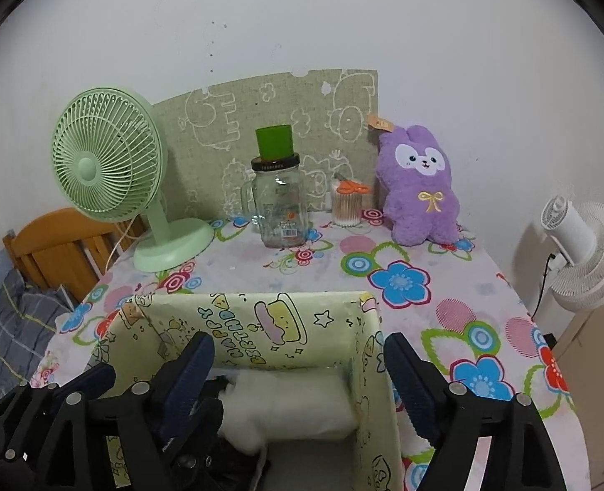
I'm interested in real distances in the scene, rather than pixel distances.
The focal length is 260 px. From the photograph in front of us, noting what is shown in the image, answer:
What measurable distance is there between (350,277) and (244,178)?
1.001 feet

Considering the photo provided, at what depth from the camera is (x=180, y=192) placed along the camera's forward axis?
20.30 inches

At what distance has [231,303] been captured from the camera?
0.170 m

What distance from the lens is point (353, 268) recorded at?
347 millimetres

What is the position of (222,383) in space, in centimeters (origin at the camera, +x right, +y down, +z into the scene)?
(-6.5, 11.1, 17.8)

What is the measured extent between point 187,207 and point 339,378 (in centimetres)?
49.5

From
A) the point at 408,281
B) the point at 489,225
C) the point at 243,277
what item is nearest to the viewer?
the point at 408,281

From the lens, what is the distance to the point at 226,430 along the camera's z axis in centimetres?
13.4

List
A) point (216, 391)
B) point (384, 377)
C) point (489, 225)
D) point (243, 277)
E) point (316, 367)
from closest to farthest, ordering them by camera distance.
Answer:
point (384, 377) → point (216, 391) → point (316, 367) → point (243, 277) → point (489, 225)

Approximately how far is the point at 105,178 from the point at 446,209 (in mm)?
501

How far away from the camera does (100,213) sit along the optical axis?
30.0 centimetres

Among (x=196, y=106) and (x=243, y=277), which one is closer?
(x=243, y=277)

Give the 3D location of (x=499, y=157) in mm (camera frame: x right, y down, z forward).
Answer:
(443, -211, 426)

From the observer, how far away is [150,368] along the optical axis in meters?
0.174

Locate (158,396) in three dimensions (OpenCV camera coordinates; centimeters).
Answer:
(-4.5, 4.5, 6.0)

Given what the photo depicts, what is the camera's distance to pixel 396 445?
7.9 cm

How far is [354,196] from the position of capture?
42.3 cm

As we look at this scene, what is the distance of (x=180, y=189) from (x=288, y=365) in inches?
18.38

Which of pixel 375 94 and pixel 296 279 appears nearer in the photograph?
pixel 296 279

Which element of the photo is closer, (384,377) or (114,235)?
(384,377)

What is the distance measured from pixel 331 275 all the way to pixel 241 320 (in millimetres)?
184

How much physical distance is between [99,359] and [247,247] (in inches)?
12.25

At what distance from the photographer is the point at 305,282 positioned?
33.3 cm
